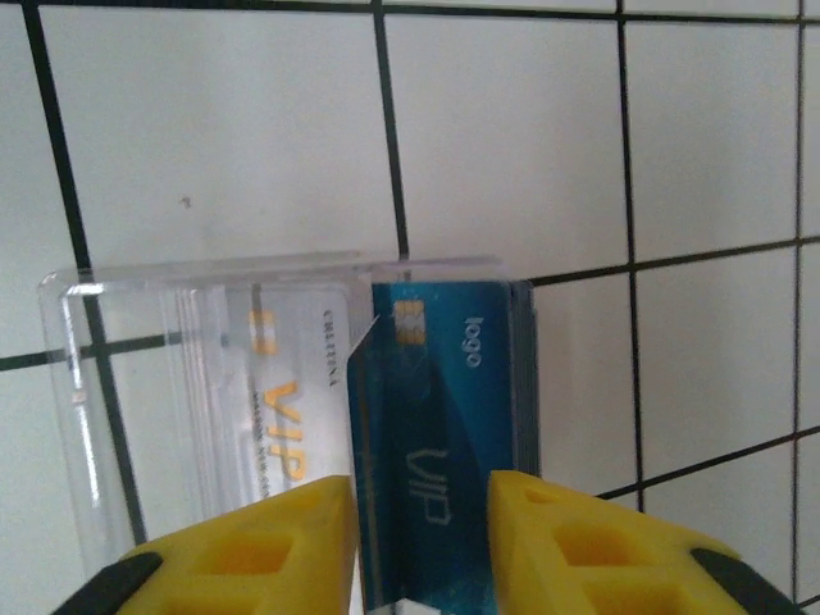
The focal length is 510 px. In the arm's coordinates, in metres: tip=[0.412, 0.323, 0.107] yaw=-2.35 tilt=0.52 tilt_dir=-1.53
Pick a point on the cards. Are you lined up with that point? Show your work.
Cards: pixel (436, 385)
Where the gripper would land: (372, 445)
Offset right in the picture ≈ 0.015 m
Offset up in the picture ≈ 0.013 m
Picture right, in the arm's axes = (cos(yaw), sin(yaw)) = (cos(-2.35), sin(-2.35)) = (-0.703, -0.711)
Picture up, in the arm's axes = (-sin(yaw), cos(yaw)) = (0.711, -0.703)
Move = offset right · picture right + offset up · picture up = 0.015 · (-0.703, -0.711) + 0.013 · (0.711, -0.703) = (-0.001, -0.020) m
New position = tip + move = (0.412, 0.323) + (-0.001, -0.020) = (0.411, 0.303) m
Length of the move = √((-0.001)² + (-0.020)²) = 0.02002 m
Lined up (within 0.02 m)? 0.02002 ≥ 0.02, so no
